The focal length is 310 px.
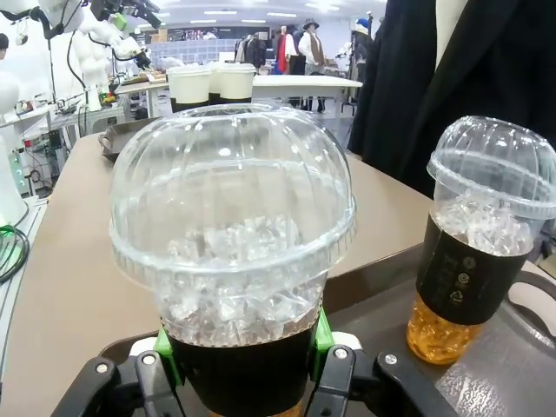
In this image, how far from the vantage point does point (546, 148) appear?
0.415 ft

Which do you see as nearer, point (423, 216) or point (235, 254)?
point (235, 254)

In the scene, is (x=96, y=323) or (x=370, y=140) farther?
(x=370, y=140)

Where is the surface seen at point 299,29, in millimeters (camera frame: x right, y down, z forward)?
(401, -3600, 5340)

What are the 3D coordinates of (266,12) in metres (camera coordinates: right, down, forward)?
(-0.238, -3.966, 5.235)

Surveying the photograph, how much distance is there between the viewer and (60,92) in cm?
203.8

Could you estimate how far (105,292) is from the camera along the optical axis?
278mm

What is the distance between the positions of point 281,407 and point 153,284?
0.080m

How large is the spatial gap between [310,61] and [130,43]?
3.522 meters

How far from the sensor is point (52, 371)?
0.188m

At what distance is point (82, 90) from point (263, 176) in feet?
8.970

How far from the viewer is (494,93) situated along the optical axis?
1.257ft

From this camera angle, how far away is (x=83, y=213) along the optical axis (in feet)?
1.357

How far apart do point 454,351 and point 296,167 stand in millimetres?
209

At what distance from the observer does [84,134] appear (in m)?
2.061

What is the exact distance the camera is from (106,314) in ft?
0.830

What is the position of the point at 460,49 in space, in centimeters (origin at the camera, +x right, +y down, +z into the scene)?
(28.2, -25.9, 38.3)

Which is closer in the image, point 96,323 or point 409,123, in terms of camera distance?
point 96,323

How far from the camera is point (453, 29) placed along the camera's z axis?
38.7 cm

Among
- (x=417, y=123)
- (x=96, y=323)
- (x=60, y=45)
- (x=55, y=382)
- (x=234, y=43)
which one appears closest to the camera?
(x=55, y=382)

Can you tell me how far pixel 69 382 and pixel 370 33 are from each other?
4.719 m

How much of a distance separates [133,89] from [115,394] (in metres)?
2.387

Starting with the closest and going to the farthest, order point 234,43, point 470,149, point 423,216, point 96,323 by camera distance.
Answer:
point 470,149
point 96,323
point 423,216
point 234,43
